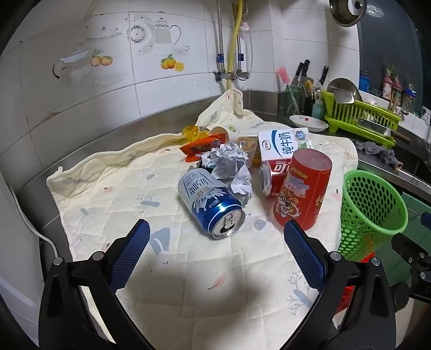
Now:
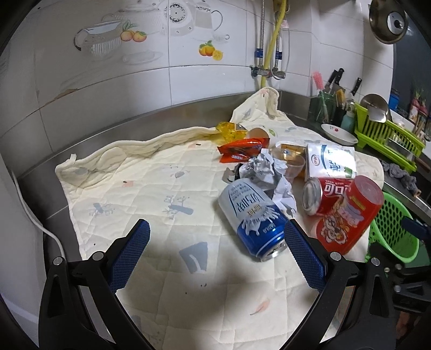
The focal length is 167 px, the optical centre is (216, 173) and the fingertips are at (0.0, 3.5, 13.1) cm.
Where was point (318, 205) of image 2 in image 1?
[270, 185]
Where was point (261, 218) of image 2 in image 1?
[207, 196]
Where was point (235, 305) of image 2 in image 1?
[193, 281]
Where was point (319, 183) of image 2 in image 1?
[269, 164]
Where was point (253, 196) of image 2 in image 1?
[202, 181]
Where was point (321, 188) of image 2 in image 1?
[270, 169]
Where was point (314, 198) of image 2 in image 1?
[266, 179]
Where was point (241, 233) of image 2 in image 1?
[195, 213]
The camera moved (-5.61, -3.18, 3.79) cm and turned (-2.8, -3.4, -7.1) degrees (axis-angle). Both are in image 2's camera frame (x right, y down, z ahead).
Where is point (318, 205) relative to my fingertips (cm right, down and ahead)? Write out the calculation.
Same point in image 1: (270, 185)
Lens distortion: too large to triangulate
Depth ≈ 21.9 cm
Right of the camera ≈ 15.8 cm
Down from the camera ≈ 4.9 cm
From the fingertips = (right, down, depth) - fingertips = (15.8, 4.9, 21.9) - (0.0, 3.5, 13.1) = (15.8, 1.4, 8.8) cm
Between the fingers? no
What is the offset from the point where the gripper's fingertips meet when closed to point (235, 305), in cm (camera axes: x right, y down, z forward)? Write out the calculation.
Same point in image 1: (193, 281)
Lens distortion: too large to triangulate
Depth ≈ 14.9 cm
Right of the camera ≈ 2.1 cm
Down from the camera ≈ 15.4 cm
From the fingertips = (right, down, depth) - fingertips = (2.1, 15.4, 14.9) - (0.0, 3.5, 13.1) = (2.1, 11.9, 1.8) cm
Between the fingers? no
